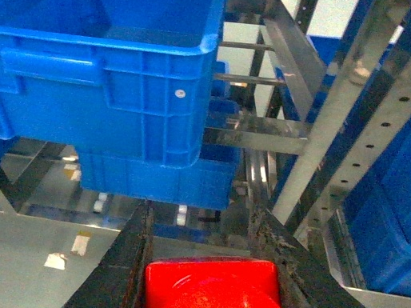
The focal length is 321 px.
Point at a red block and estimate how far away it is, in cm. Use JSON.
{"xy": [210, 290], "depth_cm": 6.9}
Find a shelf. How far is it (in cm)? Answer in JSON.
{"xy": [358, 92], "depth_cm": 42.8}
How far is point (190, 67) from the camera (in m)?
0.316
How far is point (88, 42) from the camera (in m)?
0.309
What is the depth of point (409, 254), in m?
0.545
